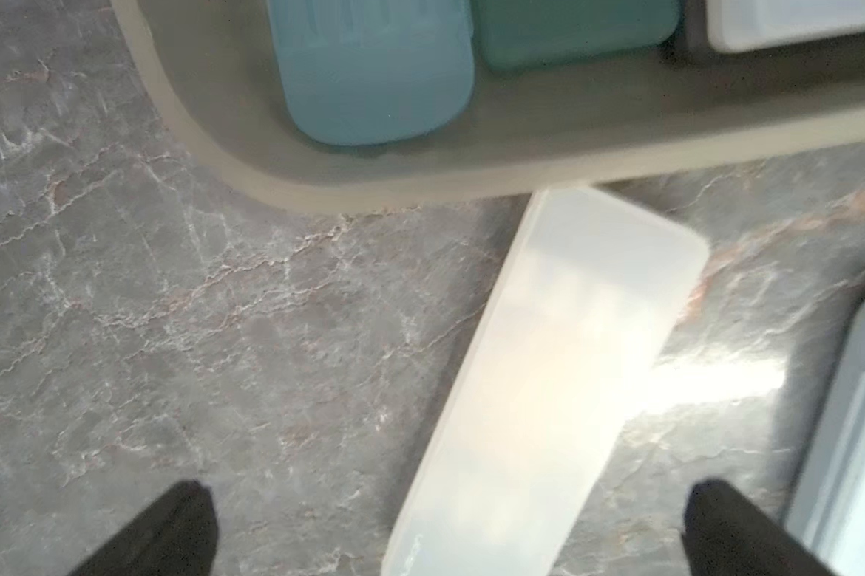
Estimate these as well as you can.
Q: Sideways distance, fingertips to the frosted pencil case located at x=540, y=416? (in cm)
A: 4.2 to the right
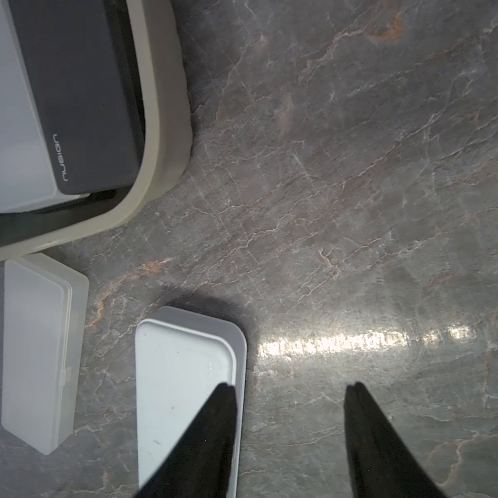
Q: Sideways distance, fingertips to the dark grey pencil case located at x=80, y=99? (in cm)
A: 12.1 to the left
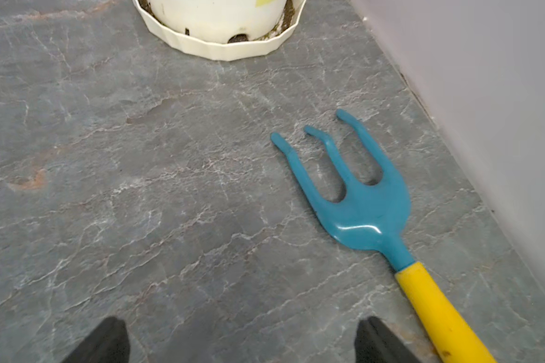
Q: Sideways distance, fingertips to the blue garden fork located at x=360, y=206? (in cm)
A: 7.9 to the right
